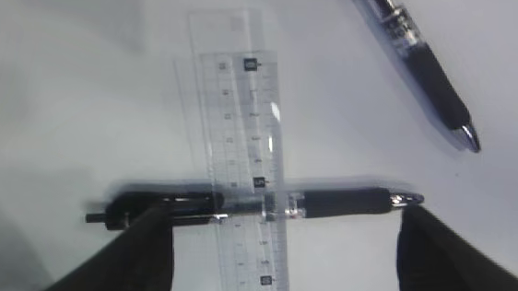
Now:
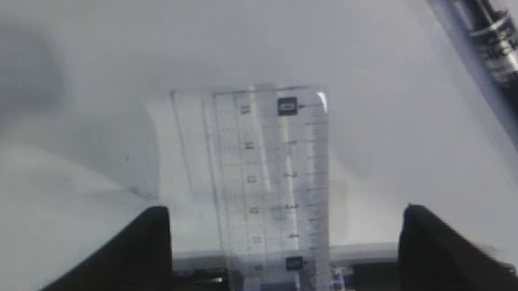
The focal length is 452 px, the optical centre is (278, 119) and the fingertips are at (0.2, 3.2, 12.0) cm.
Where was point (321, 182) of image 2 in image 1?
[276, 121]
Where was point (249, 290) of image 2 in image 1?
[227, 206]
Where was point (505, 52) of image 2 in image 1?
[402, 33]
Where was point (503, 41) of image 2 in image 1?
[400, 26]
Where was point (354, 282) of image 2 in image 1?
[305, 204]
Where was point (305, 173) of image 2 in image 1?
[264, 113]
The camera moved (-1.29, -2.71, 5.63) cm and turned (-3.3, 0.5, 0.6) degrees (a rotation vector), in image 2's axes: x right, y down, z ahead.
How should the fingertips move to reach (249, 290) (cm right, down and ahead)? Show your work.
In image 1: (227, 206)
Lens distortion: small
With the camera's turn undone = (227, 206) rotated by (3.3, -0.5, -0.6) degrees = (224, 180)
Parallax in y = 180 - 290 = -110 px
Pixels from centre = 180 - 119 = 61 px
Depth = (focal length × move down - pixels from centre × move ahead) / parallax = (452 × (-2.71) - 61 × 5.63) / (-110) = (-1224.92 - 343.43) / (-110) = -1568.35 / (-110) = 14.3 cm
Right of the camera = (x - centre x) × depth / focal length = (249 - 278) × 14.3 / 452 = -0.9 cm
Down from the camera = (y - centre y) × depth / focal length = (290 - 119) × 14.3 / 452 = 5.4 cm
From the fingertips = (right, down, depth) - fingertips = (-0.9, 5.4, 14.3) - (0.2, 3.2, 12.0) = (-1.1, 2.2, 2.3) cm
Between the fingers? no
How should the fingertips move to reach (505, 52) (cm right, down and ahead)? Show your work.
In image 1: (402, 33)
Lens distortion: small
With the camera's turn undone = (402, 33) rotated by (3.3, -0.5, -0.6) degrees = (398, 5)
Parallax in x = 398 - 505 = -107 px
Pixels from centre = 398 - 278 = 120 px
Depth = (focal length × move right - pixels from centre × move ahead) / parallax = (452 × (-1.29) - 120 × 5.63) / (-107) = (-583.08 - 675.6) / (-107) = -1258.68 / (-107) = 11.8 cm
Right of the camera = (x - centre x) × depth / focal length = (505 - 278) × 11.8 / 452 = 5.9 cm
Down from the camera = (y - centre y) × depth / focal length = (52 - 119) × 11.8 / 452 = -1.7 cm
From the fingertips = (right, down, depth) - fingertips = (5.9, -1.7, 11.8) - (0.2, 3.2, 12.0) = (5.7, -4.9, -0.2) cm
Between the fingers? no
